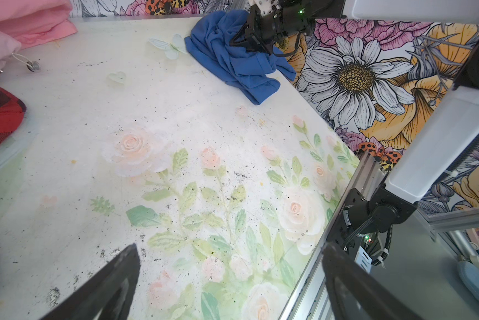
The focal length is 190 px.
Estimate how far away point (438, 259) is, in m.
0.552
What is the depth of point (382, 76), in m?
0.570
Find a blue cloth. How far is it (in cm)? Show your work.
Position in the image: (241, 68)
Endpoints: (205, 16), (269, 95)
Size in pixels = √((269 − 205)² + (95 − 16)²) = 102 px
Actual size ≈ 29.8 cm
Distance from the camera = focal length × actual size ÷ size in pixels = 190 × 29.8 ÷ 102 = 55.5 cm
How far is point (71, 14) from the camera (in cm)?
44.9
